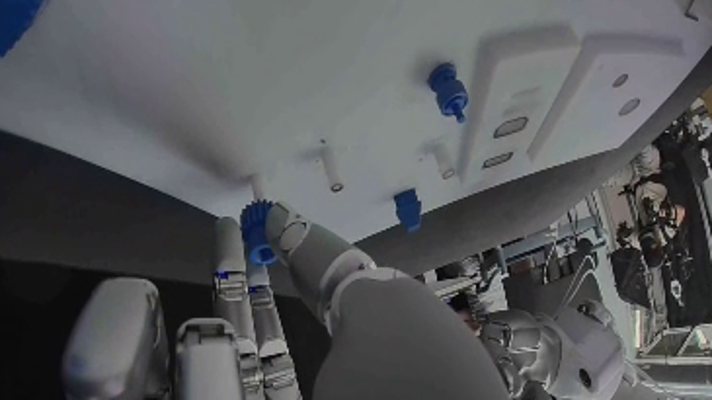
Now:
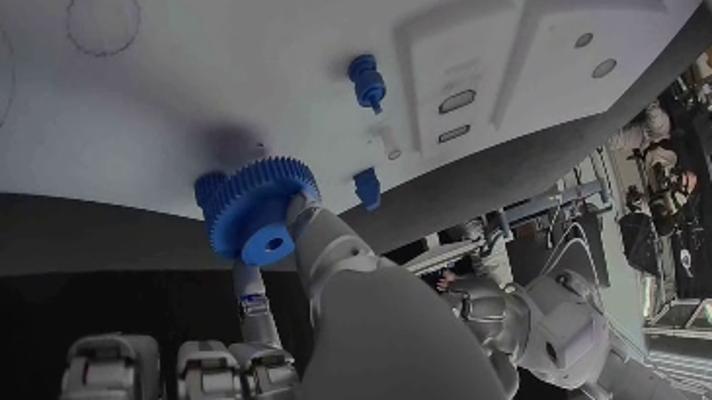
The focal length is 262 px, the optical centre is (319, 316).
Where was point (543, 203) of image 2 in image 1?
[538, 241]
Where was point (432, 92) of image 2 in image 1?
[494, 114]
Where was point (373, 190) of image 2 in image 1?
[414, 211]
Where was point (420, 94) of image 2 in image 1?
[485, 115]
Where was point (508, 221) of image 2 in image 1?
[505, 258]
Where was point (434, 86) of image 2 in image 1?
[497, 109]
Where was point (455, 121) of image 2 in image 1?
[502, 148]
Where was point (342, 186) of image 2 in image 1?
[383, 204]
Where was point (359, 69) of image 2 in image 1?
[444, 76]
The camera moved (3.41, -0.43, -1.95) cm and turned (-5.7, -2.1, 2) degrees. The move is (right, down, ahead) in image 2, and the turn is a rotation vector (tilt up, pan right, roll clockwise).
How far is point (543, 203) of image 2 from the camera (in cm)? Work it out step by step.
Same point in image 1: (538, 241)
Lens distortion: too large to triangulate
Depth ≈ 90.6 cm
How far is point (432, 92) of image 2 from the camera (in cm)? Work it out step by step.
Same point in image 1: (494, 114)
Lens distortion: too large to triangulate
Depth ≈ 11.3 cm
